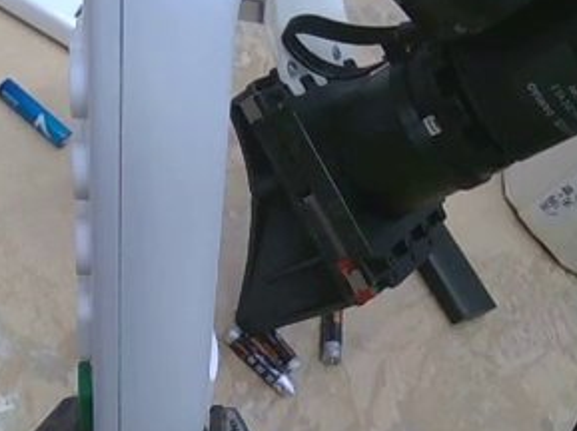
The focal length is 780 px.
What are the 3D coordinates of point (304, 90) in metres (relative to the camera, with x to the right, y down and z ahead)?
(0.005, -0.049, 0.319)

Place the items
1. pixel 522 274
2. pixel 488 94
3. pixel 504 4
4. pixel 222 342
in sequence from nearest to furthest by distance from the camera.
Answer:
1. pixel 504 4
2. pixel 488 94
3. pixel 222 342
4. pixel 522 274

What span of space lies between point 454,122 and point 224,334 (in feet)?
0.514

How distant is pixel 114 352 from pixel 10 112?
31.8 cm

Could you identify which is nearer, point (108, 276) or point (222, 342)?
point (108, 276)

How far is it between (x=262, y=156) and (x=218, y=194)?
0.761ft

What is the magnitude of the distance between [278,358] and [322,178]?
0.114 metres

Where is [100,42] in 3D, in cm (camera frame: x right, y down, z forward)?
(-2.1, -1.9, 8.5)

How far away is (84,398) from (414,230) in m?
0.243

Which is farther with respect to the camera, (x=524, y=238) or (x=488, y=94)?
(x=524, y=238)

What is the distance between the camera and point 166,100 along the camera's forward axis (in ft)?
0.293

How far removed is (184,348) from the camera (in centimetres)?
10.5

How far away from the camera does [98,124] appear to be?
0.089m

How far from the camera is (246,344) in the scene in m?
0.377

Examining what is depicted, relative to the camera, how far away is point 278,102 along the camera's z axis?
11.91 inches

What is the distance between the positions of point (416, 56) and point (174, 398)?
21.5 centimetres

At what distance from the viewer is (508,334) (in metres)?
0.513

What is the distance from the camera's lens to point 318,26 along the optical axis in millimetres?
307

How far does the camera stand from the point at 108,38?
0.085 m

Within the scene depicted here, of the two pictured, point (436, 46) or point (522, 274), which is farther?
point (522, 274)

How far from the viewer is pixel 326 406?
388 mm

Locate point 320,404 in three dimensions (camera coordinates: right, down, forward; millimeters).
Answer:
(16, 94, 387)

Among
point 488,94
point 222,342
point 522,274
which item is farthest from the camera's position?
point 522,274
